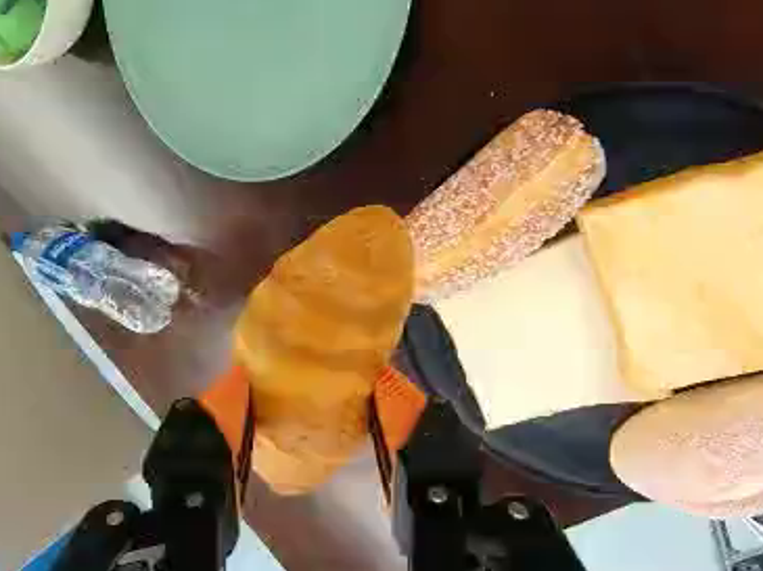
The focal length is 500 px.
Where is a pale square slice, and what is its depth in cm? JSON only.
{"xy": [730, 262], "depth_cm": 24.9}
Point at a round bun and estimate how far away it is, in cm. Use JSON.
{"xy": [720, 450], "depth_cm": 25.6}
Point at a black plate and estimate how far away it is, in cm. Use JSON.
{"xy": [659, 130], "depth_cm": 26.8}
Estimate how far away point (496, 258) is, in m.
0.275
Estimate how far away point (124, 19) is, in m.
0.398
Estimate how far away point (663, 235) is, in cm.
25.7
